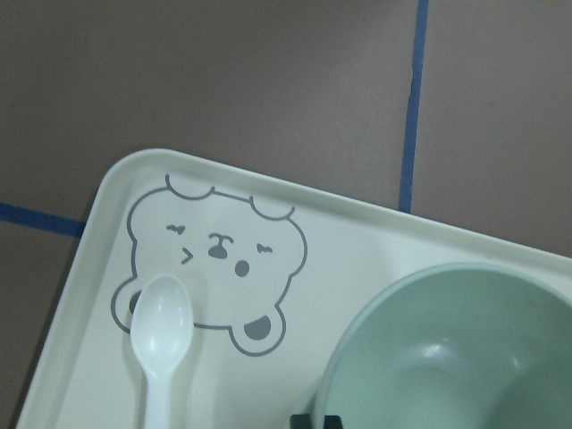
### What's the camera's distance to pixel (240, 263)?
26.0 centimeters

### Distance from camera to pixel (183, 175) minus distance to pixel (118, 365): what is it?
3.6 centimeters

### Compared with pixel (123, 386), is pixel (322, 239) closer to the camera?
No

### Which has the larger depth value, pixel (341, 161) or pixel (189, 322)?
Pixel (341, 161)

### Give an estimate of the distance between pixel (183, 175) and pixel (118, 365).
11.6 centimeters

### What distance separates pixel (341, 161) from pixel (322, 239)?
6.0 centimeters

